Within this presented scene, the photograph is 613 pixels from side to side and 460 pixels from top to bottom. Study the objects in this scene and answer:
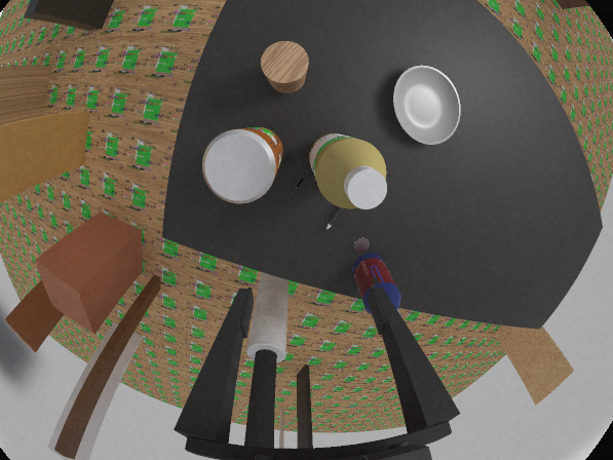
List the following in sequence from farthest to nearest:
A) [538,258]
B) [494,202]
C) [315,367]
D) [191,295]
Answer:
[315,367]
[191,295]
[538,258]
[494,202]

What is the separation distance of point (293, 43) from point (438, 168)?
0.272 metres

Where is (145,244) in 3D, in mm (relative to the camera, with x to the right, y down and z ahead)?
(-1092, 102, 1286)

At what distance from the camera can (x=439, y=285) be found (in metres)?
0.417

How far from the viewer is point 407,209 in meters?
0.337

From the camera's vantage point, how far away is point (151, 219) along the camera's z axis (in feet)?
3.964

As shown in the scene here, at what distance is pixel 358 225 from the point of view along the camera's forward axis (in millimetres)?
346

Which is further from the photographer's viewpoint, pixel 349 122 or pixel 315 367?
pixel 315 367

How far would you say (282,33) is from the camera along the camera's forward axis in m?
0.218

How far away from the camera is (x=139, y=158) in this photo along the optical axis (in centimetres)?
103.6

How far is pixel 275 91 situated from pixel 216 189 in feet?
0.533

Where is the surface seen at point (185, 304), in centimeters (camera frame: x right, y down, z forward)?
(-92.8, 57.5, 152.9)

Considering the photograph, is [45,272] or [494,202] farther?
[45,272]

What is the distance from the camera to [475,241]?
374 mm

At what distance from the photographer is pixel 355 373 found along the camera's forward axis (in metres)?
2.063

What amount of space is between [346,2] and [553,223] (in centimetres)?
71.6

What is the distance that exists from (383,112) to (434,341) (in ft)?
7.983
